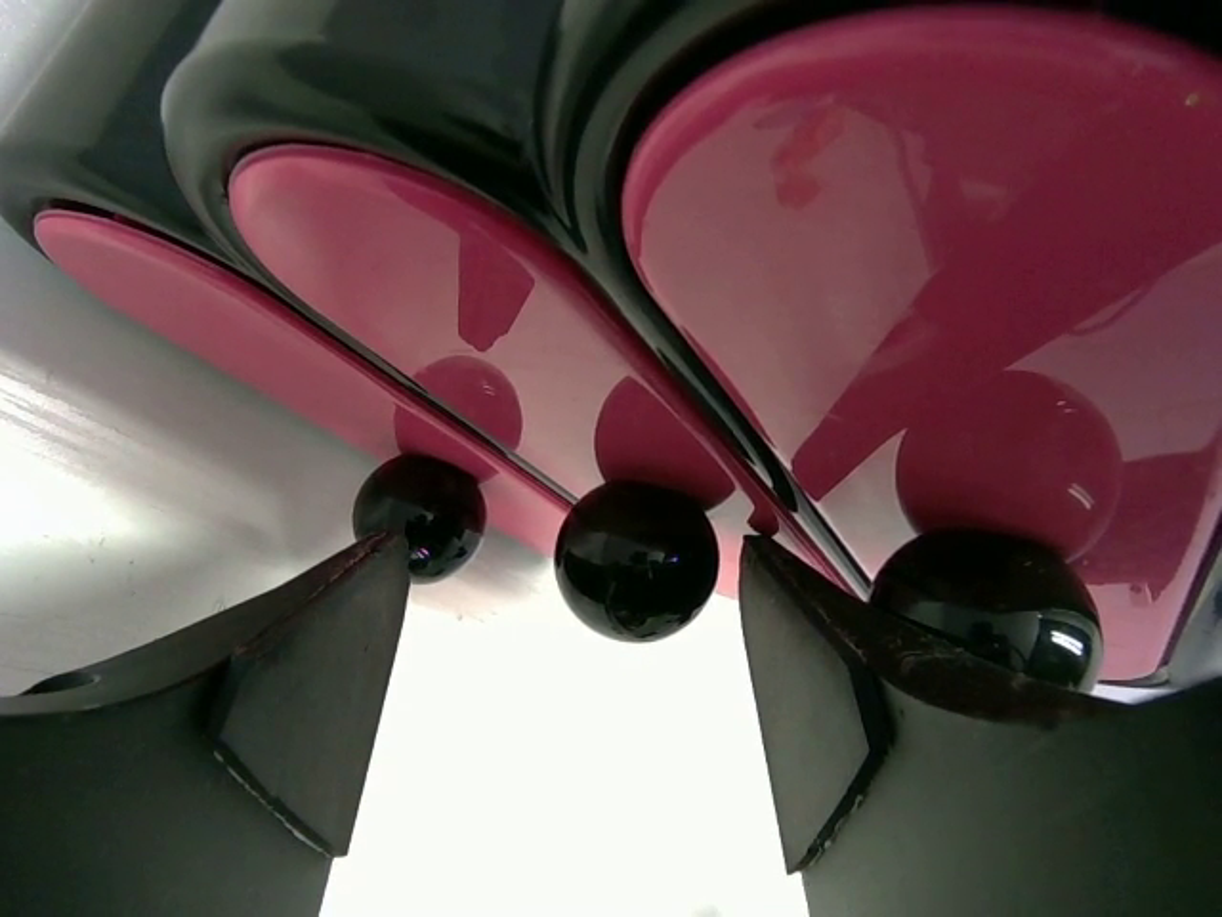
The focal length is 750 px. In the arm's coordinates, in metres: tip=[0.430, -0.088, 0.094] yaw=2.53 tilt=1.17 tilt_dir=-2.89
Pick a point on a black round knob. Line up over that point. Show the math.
Black round knob: pixel (634, 545)
Going straight down, the gripper lands at: (569, 550)
Gap right in the picture ≈ -0.013 m, ignoring height (the point only appears right of the landing spot because of the viewpoint)
Gap up in the picture ≈ 0.006 m
Picture right, in the arm's axes = (cos(yaw), sin(yaw)) = (cos(2.53), sin(2.53)) = (-0.819, 0.574)
Picture up, in the arm's axes = (-sin(yaw), cos(yaw)) = (-0.574, -0.819)
Move = gap right × picture right + gap up × picture up = -0.013 × (-0.819, 0.574) + 0.006 × (-0.574, -0.819) = (0.007, -0.012) m
Goal = tip + move = (0.430, -0.088) + (0.007, -0.012) = (0.437, -0.100) m
Length of the move = √(0.007² + (-0.012)²) = 0.014 m
Already lined up (within 0.02 m)? 0.014 < 0.02, so yes
